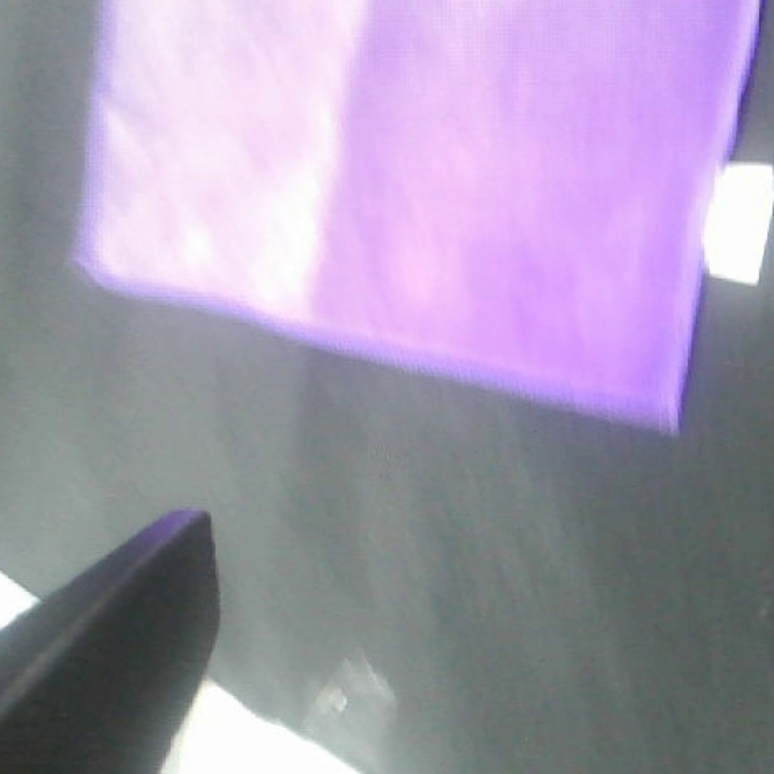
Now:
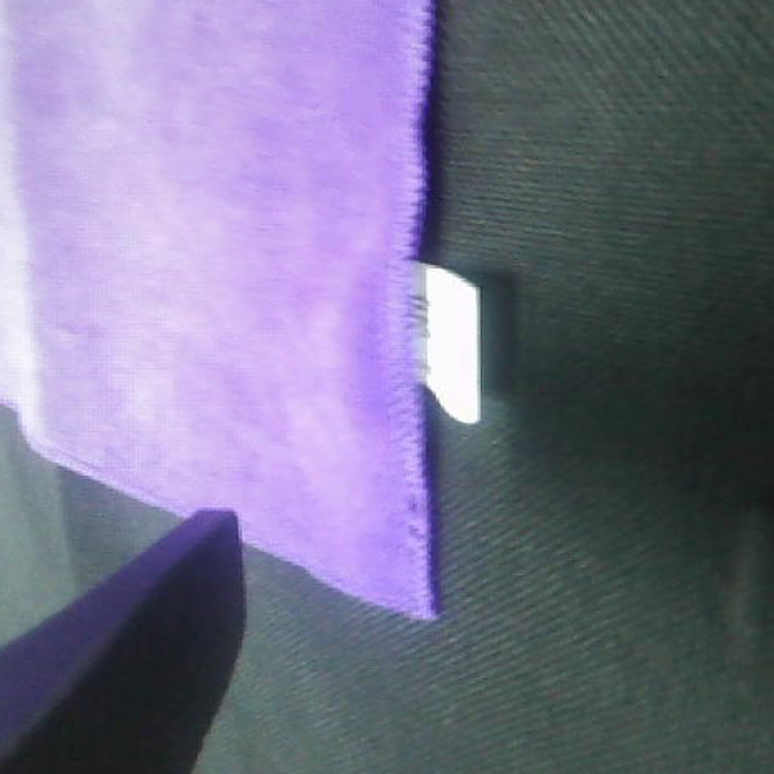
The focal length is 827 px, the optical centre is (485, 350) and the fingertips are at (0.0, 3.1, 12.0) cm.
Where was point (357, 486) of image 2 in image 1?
[634, 333]
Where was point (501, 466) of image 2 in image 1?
[759, 312]
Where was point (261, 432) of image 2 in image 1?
[544, 301]
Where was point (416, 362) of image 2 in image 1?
[706, 243]
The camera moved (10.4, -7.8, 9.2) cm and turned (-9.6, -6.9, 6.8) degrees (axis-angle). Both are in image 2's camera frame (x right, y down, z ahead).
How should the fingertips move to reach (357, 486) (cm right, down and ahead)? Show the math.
Same point in image 1: (634, 333)
Lens distortion: small
Without the rotation = (634, 333) rotated by (9.6, 6.9, -6.8) degrees = (732, 165)
Shift in x = 732 - 357 = 375 px
Pixels from centre = 732 - 485 = 247 px
Depth = (focal length × move right - pixels from centre × move ahead) / shift = (827 × 10.4 - 247 × 9.2) / 375 = (8600.8 - 2272.4) / 375 = 6328.4 / 375 = 16.9 cm
Right of the camera = (x - centre x) × depth / focal length = (357 - 485) × 16.9 / 827 = -2.6 cm
Down from the camera = (y - centre y) × depth / focal length = (486 - 350) × 16.9 / 827 = 2.8 cm
Offset = (right, down, depth) - fingertips = (-2.6, 2.8, 16.9) - (0.0, 3.1, 12.0) = (-2.6, -0.3, 4.9) cm
Is that point where the fingertips would close? no
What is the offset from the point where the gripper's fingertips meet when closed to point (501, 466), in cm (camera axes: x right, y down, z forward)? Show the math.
Same point in image 1: (759, 312)
Lens distortion: small
Without the rotation = (759, 312) rotated by (9.6, 6.9, -6.8) degrees = (868, 124)
Shift in x = 868 - 501 = 367 px
Pixels from centre = 868 - 485 = 383 px
Depth = (focal length × move right - pixels from centre × move ahead) / shift = (827 × 10.4 - 383 × 9.2) / 367 = (8600.8 - 3523.6) / 367 = 5077.2 / 367 = 13.8 cm
Right of the camera = (x - centre x) × depth / focal length = (501 - 485) × 13.8 / 827 = 0.3 cm
Down from the camera = (y - centre y) × depth / focal length = (466 - 350) × 13.8 / 827 = 1.9 cm
Offset = (right, down, depth) - fingertips = (0.3, 1.9, 13.8) - (0.0, 3.1, 12.0) = (0.3, -1.2, 1.8) cm
Is that point where the fingertips would close? no
